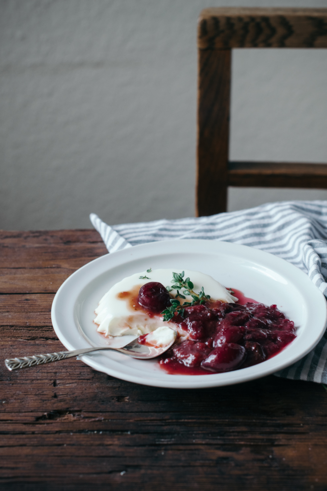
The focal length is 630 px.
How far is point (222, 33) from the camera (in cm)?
77.2
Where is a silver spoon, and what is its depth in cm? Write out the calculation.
Pixel: (61, 355)
Edges: (6, 363), (174, 342)
Size in pixels = √((174 - 6)² + (363 - 342)²) = 169 px
True size ≈ 12.5 cm
Depth = focal length × true size / size in pixels = 630 × 12.5 / 169 = 46.6 cm
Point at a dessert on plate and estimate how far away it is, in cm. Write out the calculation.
Pixel: (194, 321)
Edges: (100, 300), (289, 342)
Size in pixels = √((289 - 100)² + (342 - 300)²) = 194 px
True size ≈ 16.2 cm
Depth = focal length × true size / size in pixels = 630 × 16.2 / 194 = 52.6 cm
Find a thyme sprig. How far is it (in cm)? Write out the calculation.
Pixel: (186, 292)
Edges: (166, 320), (191, 282)
Size in pixels = √((191 - 166)² + (320 - 282)²) = 45 px
True size ≈ 4.0 cm
Depth = focal length × true size / size in pixels = 630 × 4.0 / 45 = 56.0 cm
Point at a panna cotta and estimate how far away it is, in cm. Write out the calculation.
Pixel: (133, 313)
Edges: (94, 320), (217, 281)
Size in pixels = √((217 - 94)² + (320 - 281)²) = 129 px
True size ≈ 11.3 cm
Depth = focal length × true size / size in pixels = 630 × 11.3 / 129 = 55.2 cm
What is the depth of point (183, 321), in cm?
51.6
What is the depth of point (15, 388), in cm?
49.1
